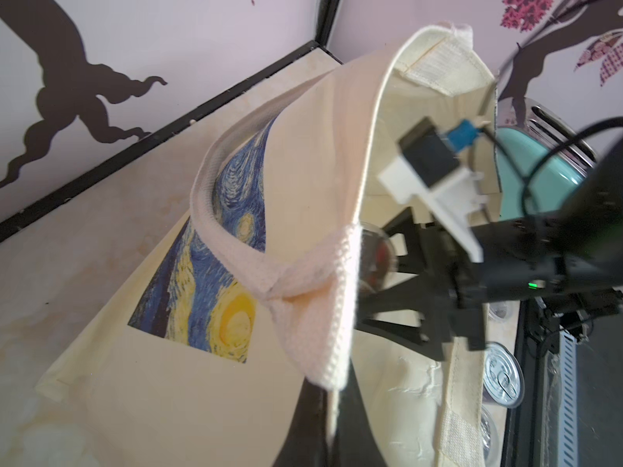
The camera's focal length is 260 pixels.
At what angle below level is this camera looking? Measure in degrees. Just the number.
59
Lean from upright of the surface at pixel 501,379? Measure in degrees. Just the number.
88
